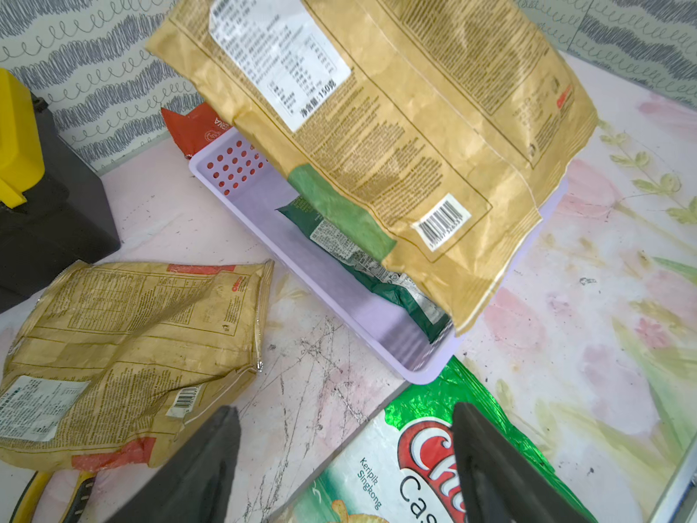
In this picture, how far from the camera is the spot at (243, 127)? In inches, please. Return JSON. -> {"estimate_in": 6.2}
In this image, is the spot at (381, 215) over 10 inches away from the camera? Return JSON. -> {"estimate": false}
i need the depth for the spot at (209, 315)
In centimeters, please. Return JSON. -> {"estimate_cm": 31.6}
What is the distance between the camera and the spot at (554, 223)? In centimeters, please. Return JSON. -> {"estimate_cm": 37.1}
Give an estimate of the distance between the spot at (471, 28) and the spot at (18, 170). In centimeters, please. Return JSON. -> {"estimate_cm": 37.5}
